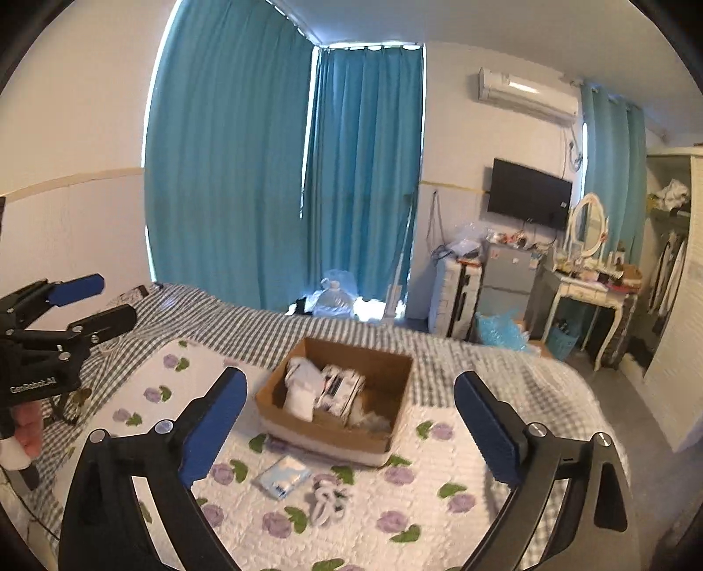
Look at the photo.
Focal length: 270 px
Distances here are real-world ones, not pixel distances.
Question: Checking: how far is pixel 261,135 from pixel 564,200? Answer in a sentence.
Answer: The actual distance between pixel 261,135 and pixel 564,200 is close to 7.4 feet.

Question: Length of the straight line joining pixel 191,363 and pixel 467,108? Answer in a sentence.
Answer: Between pixel 191,363 and pixel 467,108, the distance is 7.6 feet.

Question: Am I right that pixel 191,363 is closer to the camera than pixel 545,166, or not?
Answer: Yes.

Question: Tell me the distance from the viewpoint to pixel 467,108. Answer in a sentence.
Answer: In camera coordinates, pixel 467,108 has a depth of 5.3 feet.

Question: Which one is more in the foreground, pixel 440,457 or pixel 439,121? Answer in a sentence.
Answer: Of pixel 440,457 and pixel 439,121, the shallower in depth is pixel 440,457.

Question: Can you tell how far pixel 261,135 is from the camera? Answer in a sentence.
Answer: From the viewpoint of this photo, pixel 261,135 is 4.6 feet away.

